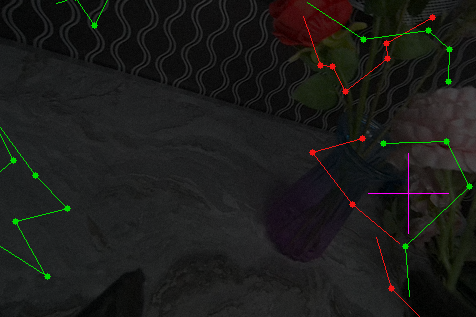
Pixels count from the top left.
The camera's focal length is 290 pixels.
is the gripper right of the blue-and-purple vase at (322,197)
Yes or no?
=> No
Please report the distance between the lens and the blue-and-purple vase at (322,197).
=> 38.9 cm
